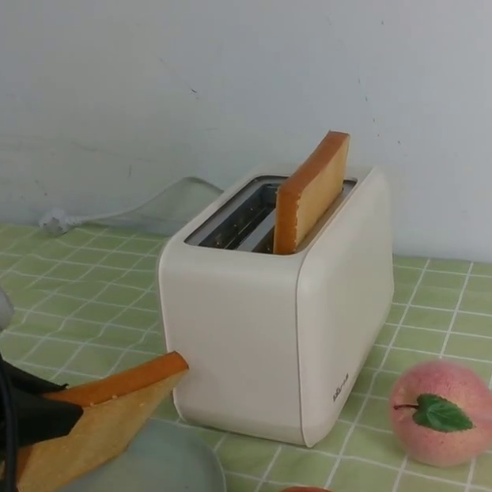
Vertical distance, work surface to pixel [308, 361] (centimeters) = 9.8
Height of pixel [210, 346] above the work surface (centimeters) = 10.2
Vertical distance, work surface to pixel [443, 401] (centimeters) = 6.5
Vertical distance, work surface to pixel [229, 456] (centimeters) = 0.0
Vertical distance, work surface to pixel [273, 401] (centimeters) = 6.3
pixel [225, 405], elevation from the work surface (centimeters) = 5.2
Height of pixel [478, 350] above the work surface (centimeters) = 0.0
